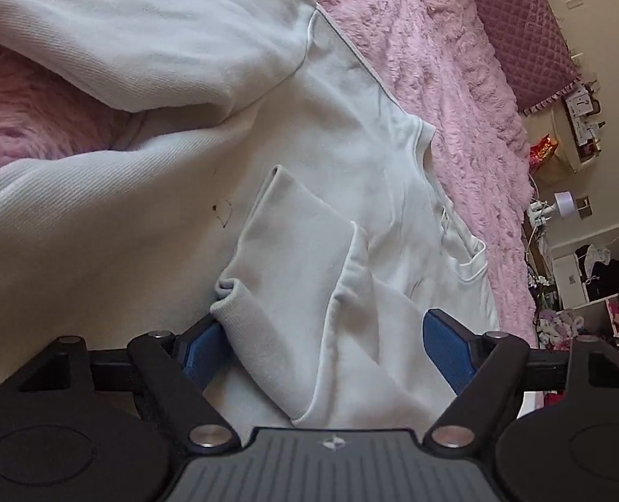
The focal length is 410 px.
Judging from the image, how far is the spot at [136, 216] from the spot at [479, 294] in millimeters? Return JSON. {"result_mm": 447}
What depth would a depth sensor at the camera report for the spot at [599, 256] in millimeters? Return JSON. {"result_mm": 2368}
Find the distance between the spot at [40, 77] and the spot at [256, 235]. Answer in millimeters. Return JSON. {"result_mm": 112}
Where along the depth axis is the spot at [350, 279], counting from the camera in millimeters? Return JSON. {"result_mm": 221}
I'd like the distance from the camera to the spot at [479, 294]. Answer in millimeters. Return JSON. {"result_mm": 481}
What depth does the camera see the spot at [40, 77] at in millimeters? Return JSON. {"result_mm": 104}
